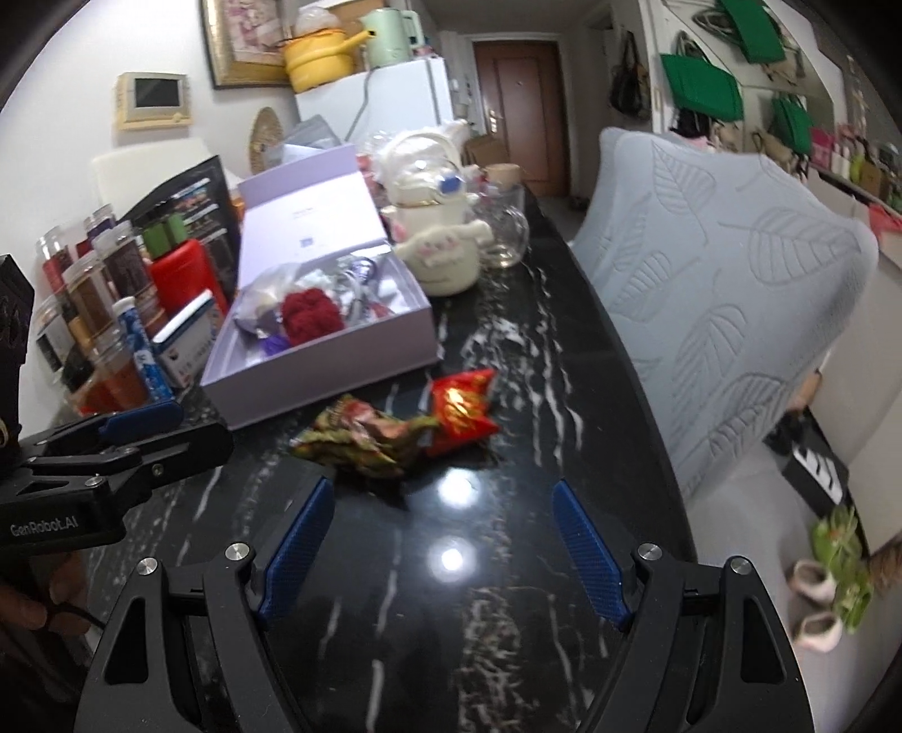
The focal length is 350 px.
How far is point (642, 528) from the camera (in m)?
0.18
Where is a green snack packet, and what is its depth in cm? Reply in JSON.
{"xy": [361, 437], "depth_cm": 20.9}
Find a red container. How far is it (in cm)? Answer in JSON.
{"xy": [181, 271], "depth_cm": 37.4}
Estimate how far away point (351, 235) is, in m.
0.45
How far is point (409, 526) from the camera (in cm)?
20.6
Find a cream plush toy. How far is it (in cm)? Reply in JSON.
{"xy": [437, 248], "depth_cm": 34.4}
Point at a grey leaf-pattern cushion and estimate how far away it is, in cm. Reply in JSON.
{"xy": [728, 282], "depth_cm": 25.4}
